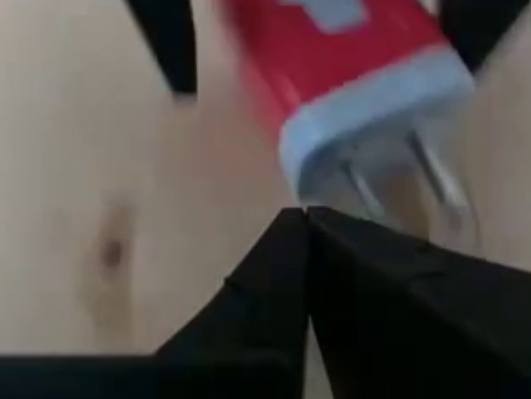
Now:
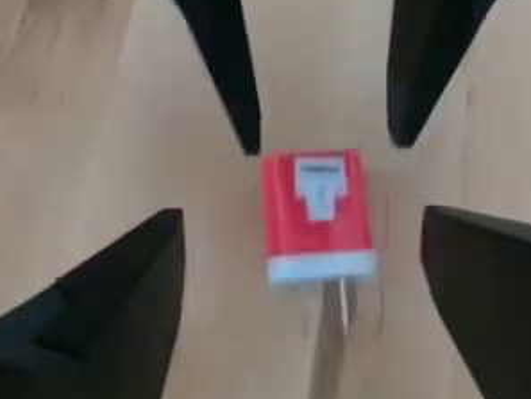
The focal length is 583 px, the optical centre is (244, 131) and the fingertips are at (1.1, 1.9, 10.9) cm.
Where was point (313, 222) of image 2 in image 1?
[332, 30]
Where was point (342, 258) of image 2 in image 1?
[410, 68]
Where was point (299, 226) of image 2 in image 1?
[310, 46]
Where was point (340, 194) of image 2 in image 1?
out of view
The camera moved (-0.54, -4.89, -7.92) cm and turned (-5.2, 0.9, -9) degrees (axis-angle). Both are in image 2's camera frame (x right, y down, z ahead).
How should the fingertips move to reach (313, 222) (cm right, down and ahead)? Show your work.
In image 1: (332, 30)
Lens distortion: small
Corrected for the turn = (332, 30) rotated by (5.2, -0.9, 9) degrees = (343, -10)
Parallax in y = -10 - 222 = -232 px
Pixels from centre = -10 - 131 = -141 px
Depth = (focal length * move down - pixels from centre * move ahead) / parallax = (583 * (-4.89) - (-141) * (-7.92)) / (-232) = (-2850.87 - 1116.72) / (-232) = -3967.59 / (-232) = 17.1 cm
Right of the camera = (x - centre x) * depth / focal length = (313 - 244) * 17.1 / 583 = 2.0 cm
Down from the camera = (y - centre y) * depth / focal length = (222 - 131) * 17.1 / 583 = 2.7 cm
Offset = (right, down, depth) - fingertips = (2.0, 2.7, 17.1) - (1.1, 1.9, 10.9) = (0.9, 0.8, 6.2) cm
If I closed now, would that point be between the fingertips? no
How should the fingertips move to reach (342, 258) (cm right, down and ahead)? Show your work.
In image 1: (410, 68)
Lens distortion: small
Corrected for the turn = (410, 68) rotated by (5.2, -0.9, 9) degrees = (414, 41)
Parallax in y = 41 - 258 = -217 px
Pixels from centre = 41 - 131 = -90 px
Depth = (focal length * move down - pixels from centre * move ahead) / parallax = (583 * (-4.89) - (-90) * (-7.92)) / (-217) = (-2850.87 - 712.8) / (-217) = -3563.67 / (-217) = 16.4 cm
Right of the camera = (x - centre x) * depth / focal length = (342 - 244) * 16.4 / 583 = 2.8 cm
Down from the camera = (y - centre y) * depth / focal length = (258 - 131) * 16.4 / 583 = 3.6 cm
Offset = (right, down, depth) - fingertips = (2.8, 3.6, 16.4) - (1.1, 1.9, 10.9) = (1.7, 1.7, 5.5) cm
If I closed now, would that point be between the fingertips? no
